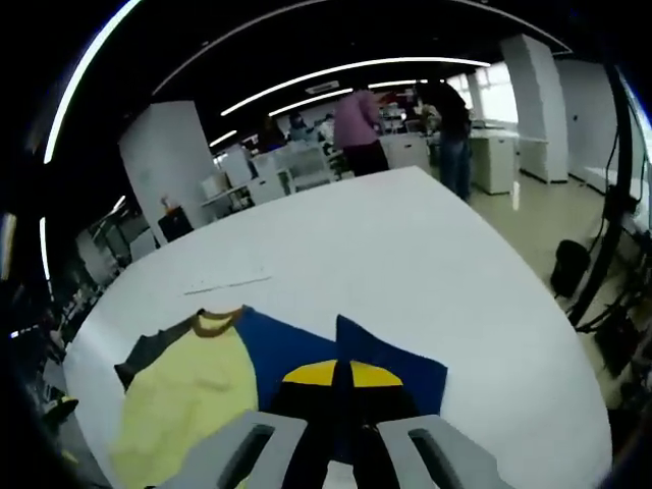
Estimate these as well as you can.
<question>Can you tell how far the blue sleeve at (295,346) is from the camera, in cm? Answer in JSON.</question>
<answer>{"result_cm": 25.7}</answer>
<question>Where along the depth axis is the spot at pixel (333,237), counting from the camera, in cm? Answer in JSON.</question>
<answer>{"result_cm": 48.0}</answer>
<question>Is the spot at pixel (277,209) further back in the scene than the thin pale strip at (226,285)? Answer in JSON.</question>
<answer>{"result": true}</answer>
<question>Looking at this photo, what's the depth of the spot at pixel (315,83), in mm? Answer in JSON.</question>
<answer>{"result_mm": 4251}</answer>
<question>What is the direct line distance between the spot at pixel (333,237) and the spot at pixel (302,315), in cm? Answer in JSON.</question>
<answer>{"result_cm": 21.9}</answer>
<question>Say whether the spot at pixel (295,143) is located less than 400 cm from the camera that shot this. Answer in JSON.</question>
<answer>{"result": true}</answer>
